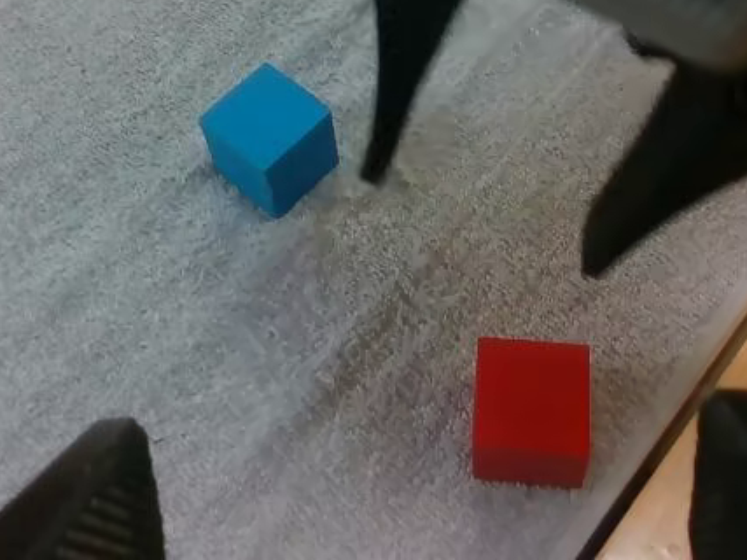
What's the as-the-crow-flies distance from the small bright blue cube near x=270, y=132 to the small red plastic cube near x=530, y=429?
approximately 6.2 inches
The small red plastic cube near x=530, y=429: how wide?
approximately 1.4 inches
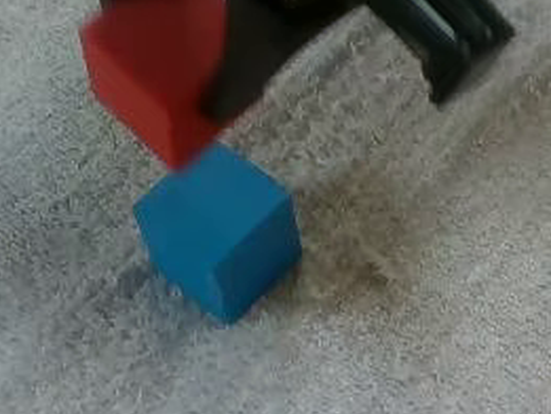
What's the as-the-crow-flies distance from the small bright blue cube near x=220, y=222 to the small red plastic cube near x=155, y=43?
approximately 3.2 inches
